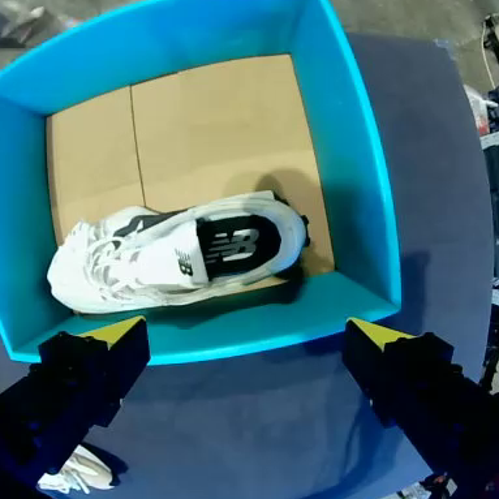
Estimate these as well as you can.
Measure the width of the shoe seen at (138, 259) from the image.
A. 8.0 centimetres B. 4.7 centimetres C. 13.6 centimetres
A
